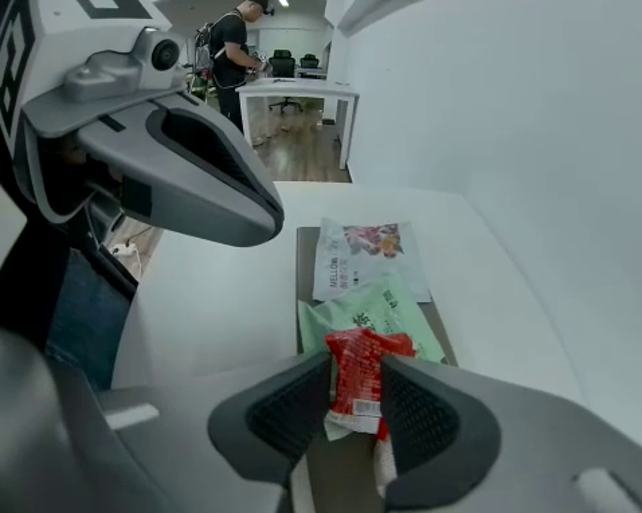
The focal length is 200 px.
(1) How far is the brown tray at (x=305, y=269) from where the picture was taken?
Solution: 17.3 centimetres.
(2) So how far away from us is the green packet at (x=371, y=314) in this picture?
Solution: 13.9 centimetres.
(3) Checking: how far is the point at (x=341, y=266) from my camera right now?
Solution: 17.2 centimetres.
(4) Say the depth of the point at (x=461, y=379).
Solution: 6.2 centimetres.
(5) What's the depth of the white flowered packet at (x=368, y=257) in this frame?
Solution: 17.3 centimetres.
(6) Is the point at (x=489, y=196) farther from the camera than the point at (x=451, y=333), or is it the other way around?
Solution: The point at (x=489, y=196).
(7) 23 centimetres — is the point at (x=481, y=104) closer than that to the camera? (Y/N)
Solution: N.
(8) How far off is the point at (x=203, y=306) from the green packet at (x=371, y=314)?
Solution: 19.3 centimetres.
